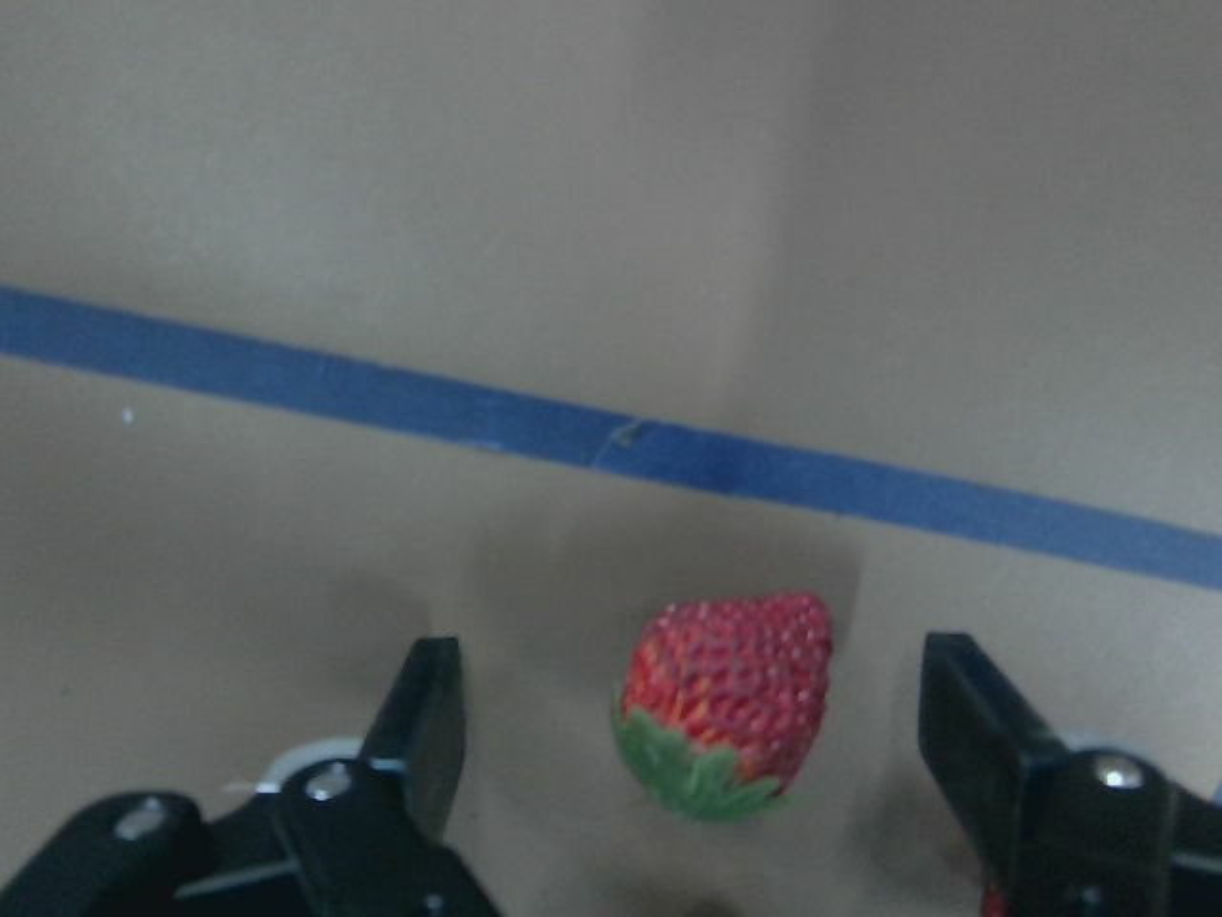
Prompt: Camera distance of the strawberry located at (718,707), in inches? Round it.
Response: 5

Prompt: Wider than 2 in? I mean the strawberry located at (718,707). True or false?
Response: false

